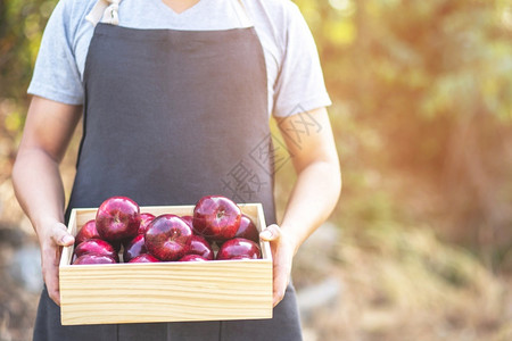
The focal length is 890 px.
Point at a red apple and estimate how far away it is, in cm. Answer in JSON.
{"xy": [168, 238], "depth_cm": 145.0}
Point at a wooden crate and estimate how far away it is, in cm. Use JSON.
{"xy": [166, 283], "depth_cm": 139.7}
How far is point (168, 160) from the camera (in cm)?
168.5
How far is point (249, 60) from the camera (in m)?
1.707
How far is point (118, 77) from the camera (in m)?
1.681
